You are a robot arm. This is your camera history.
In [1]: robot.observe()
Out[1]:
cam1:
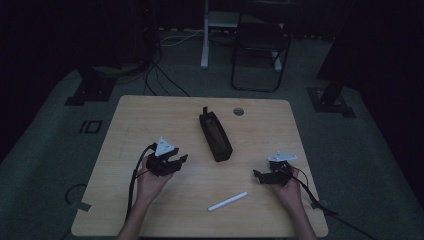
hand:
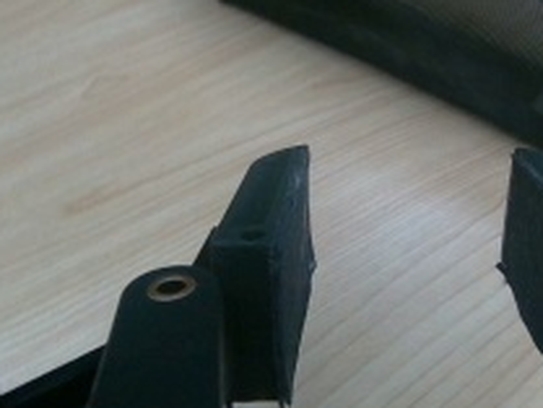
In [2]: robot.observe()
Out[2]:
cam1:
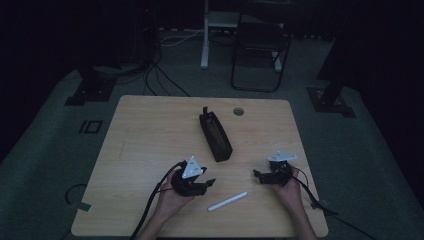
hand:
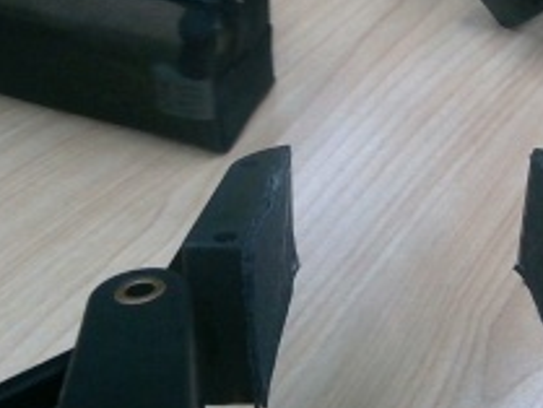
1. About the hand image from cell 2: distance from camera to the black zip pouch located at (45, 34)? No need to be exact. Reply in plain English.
I'd say 208 mm.
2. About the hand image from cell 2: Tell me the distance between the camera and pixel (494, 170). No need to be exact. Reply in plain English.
212 mm.
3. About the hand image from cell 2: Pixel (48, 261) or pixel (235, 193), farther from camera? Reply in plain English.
Pixel (48, 261) is the farther one.
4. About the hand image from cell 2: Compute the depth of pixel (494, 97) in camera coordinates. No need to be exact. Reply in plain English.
Its depth is about 232 mm.
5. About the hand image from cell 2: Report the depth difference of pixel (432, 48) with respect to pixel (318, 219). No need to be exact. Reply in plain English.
Pixel (432, 48) is farther by 45 mm.
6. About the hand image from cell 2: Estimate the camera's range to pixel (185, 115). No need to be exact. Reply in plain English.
Depth: 207 mm.
